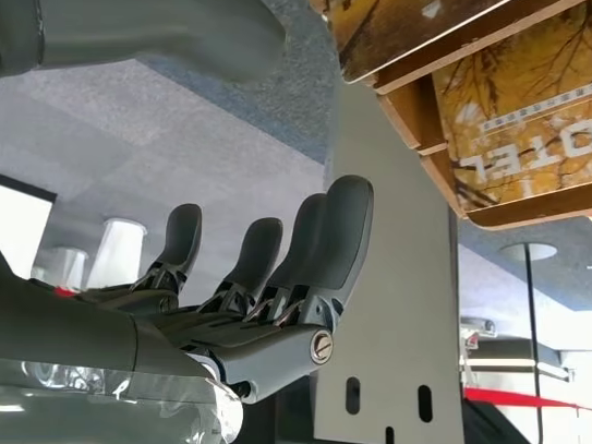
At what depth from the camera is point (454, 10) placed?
100mm

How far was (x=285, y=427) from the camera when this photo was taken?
60.2 cm

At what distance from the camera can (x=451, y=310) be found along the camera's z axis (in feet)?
2.456

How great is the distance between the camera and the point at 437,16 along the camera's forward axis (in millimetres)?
103

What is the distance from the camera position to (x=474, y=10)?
3.82 inches
